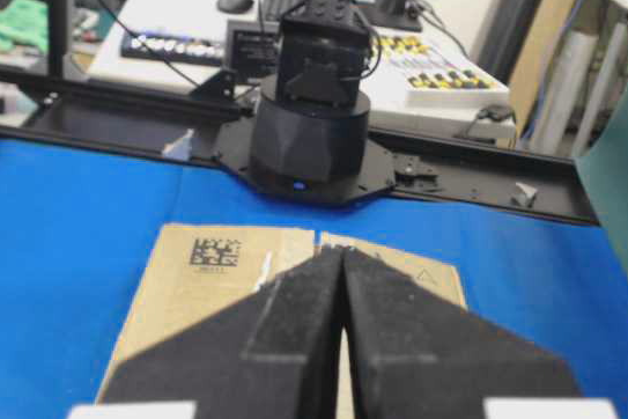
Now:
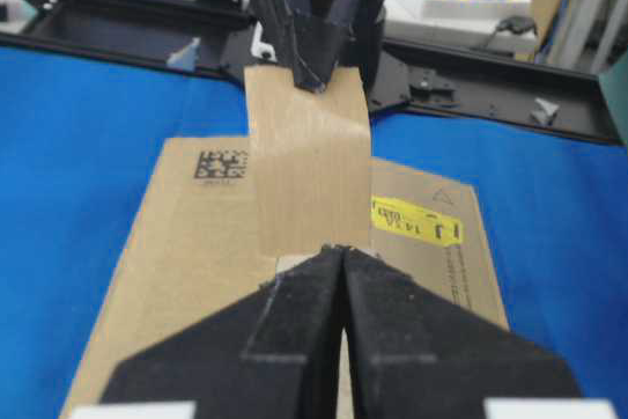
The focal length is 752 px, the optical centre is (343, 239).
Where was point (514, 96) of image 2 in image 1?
[494, 180]
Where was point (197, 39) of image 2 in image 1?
[191, 131]
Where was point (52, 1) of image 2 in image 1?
[53, 96]
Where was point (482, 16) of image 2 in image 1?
[463, 105]
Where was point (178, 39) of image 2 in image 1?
[173, 131]
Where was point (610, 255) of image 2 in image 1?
[591, 332]
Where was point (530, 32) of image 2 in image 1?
[509, 120]
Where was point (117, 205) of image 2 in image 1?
[112, 290]
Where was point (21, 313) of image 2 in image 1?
[18, 396]
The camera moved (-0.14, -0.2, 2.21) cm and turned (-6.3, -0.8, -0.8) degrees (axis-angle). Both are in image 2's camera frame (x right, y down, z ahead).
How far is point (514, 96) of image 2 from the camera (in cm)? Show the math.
Match in image 1: (494, 180)
Lens distortion: small
With the camera's turn undone = (494, 180) rotated by (6.3, 0.8, 0.8) degrees = (509, 98)
Disparity in x = 509 - 514 = -5 px, too small to triangulate
Estimated depth ≈ 93.2 cm
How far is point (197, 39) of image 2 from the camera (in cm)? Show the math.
Match in image 1: (191, 131)
Lens distortion: small
With the camera's turn undone = (191, 131) rotated by (6.3, 0.8, 0.8) degrees = (201, 43)
Disparity in x = 201 - 197 = 4 px, too small to triangulate
Estimated depth ≈ 82.1 cm
